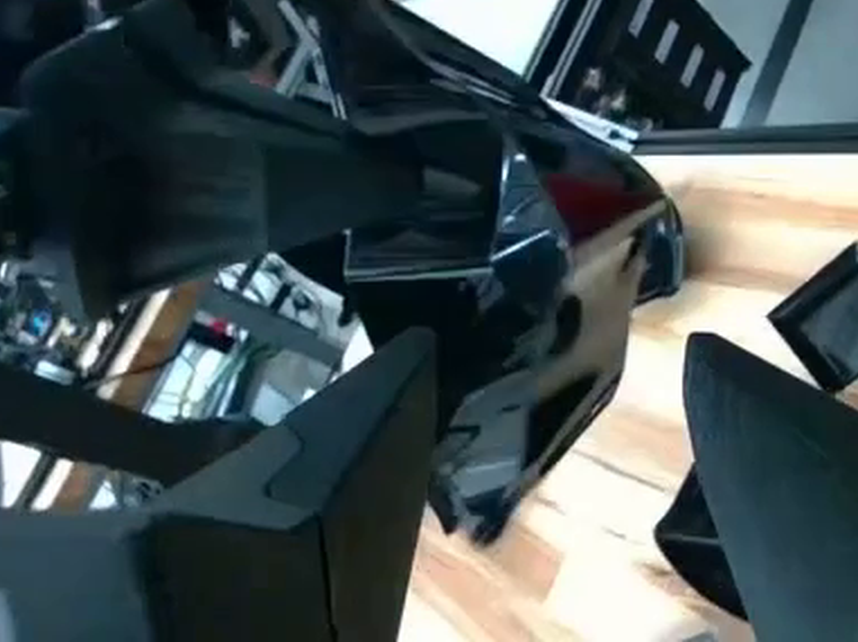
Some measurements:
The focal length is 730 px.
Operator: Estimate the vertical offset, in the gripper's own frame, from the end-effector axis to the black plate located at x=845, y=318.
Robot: down 109 mm
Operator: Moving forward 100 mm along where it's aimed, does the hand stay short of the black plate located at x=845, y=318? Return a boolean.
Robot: true
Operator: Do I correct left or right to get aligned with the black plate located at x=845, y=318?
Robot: right
